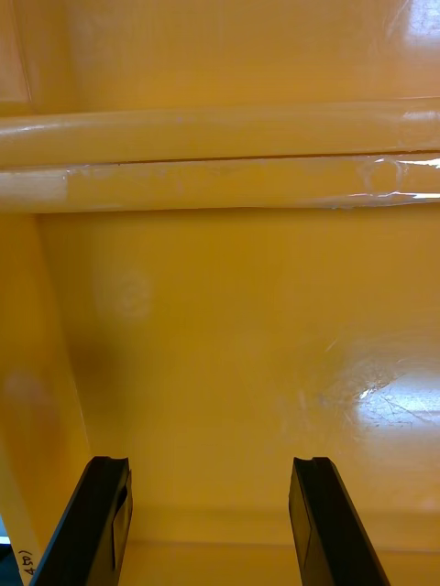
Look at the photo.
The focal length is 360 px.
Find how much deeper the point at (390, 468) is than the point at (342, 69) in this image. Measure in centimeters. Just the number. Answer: 8.5
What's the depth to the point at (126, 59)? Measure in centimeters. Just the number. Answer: 16.1
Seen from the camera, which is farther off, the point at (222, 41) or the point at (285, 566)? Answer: point at (285, 566)
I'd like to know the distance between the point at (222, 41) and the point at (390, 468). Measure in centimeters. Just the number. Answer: 27.2
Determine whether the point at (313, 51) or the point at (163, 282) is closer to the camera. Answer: point at (313, 51)
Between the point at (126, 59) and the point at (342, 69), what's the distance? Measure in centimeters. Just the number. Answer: 9.6
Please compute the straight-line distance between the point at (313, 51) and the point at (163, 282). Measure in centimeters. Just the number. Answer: 13.0
